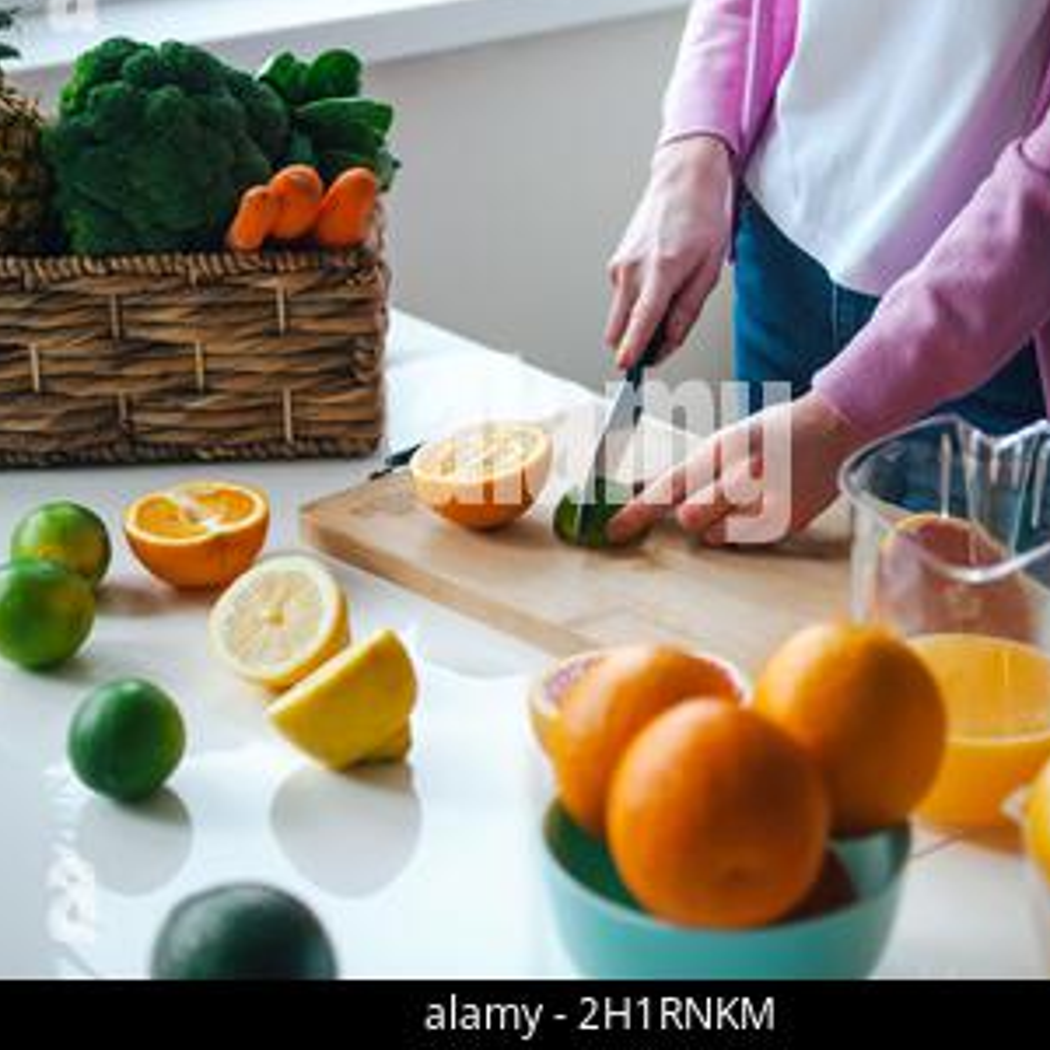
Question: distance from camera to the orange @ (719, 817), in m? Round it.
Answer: It's roughly 1.21 m from the lens.

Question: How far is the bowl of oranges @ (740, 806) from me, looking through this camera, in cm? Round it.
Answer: The bowl of oranges @ (740, 806) sits about 121 cm away.

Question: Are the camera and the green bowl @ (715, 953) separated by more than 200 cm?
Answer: no

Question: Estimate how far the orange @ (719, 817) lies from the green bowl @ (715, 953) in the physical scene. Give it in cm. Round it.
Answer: That's roughly 7 cm.

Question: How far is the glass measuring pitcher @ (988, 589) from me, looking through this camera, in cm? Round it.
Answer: Close to 146 cm.

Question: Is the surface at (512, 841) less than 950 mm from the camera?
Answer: no

